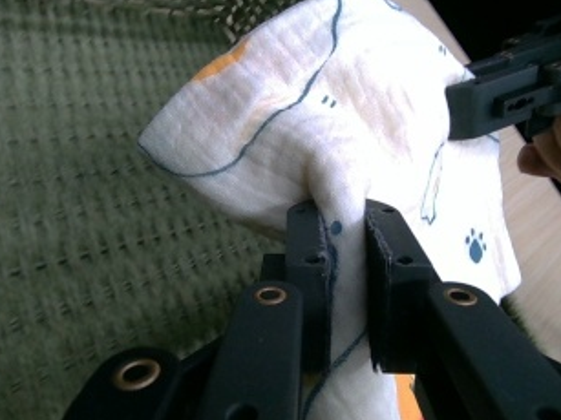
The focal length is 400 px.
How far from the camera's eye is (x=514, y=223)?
1.626ft

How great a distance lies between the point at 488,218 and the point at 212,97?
143 millimetres

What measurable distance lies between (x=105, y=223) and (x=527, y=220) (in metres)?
0.52

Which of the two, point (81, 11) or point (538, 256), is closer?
point (81, 11)

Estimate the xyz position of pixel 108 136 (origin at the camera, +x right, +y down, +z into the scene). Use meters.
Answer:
(-0.111, -0.048, 0.264)

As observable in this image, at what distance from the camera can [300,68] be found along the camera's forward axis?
0.10m

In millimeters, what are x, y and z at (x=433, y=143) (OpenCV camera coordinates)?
(59, -25, 148)

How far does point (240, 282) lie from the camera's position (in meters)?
0.26

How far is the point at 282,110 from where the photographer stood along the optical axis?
9.6 cm

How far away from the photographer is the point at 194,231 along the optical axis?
10.38 inches

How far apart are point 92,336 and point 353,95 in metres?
0.18

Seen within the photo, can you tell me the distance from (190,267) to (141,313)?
40 millimetres

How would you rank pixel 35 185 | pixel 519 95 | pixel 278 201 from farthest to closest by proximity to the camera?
pixel 35 185, pixel 519 95, pixel 278 201

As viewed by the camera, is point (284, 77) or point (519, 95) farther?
point (519, 95)

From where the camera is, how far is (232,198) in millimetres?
96

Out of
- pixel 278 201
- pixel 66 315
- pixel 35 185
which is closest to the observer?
pixel 278 201

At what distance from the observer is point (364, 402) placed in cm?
7.5

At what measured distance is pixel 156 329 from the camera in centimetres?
22.6

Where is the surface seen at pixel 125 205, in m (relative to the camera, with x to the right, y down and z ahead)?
(-0.094, -0.003, 0.249)

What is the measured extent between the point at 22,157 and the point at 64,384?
0.13 metres

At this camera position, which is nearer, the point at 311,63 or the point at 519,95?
the point at 311,63

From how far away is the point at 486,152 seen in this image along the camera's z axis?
18.0cm

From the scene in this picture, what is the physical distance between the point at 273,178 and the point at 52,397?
0.17m
